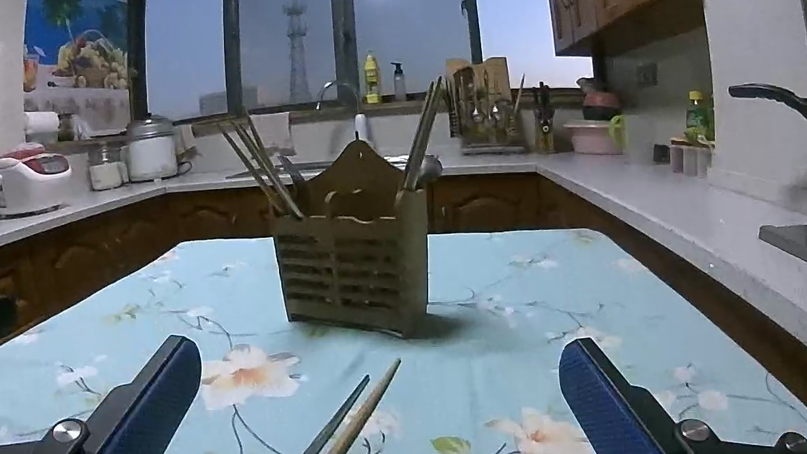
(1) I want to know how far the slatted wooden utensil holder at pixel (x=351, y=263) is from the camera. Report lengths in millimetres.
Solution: 409 millimeters.
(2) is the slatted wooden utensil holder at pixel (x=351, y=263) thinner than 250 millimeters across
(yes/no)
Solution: Yes.
